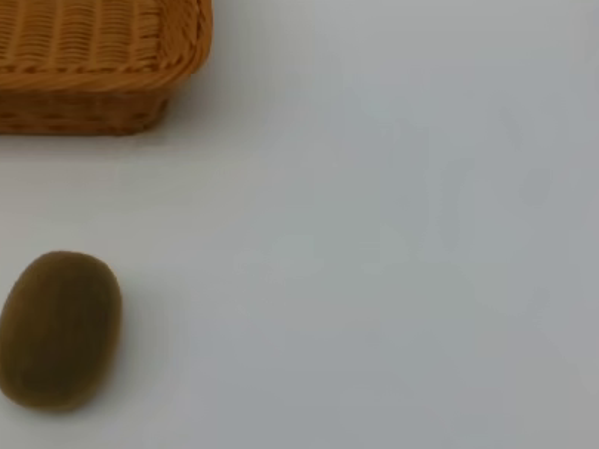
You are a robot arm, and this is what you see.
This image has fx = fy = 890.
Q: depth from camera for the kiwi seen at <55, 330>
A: The kiwi seen at <55, 330> sits about 0.411 meters away.
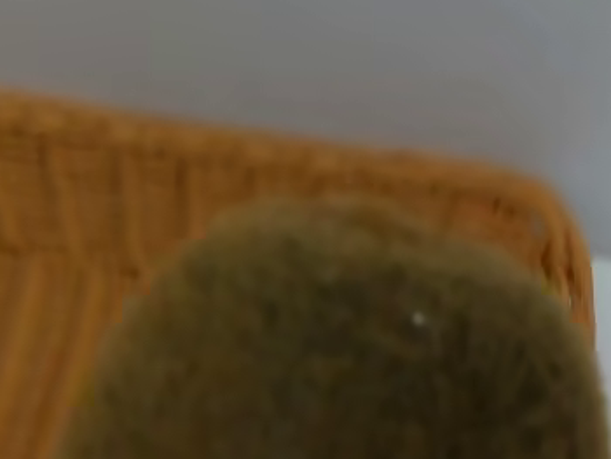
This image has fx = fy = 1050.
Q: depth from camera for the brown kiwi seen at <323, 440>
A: The brown kiwi seen at <323, 440> sits about 0.087 meters away.
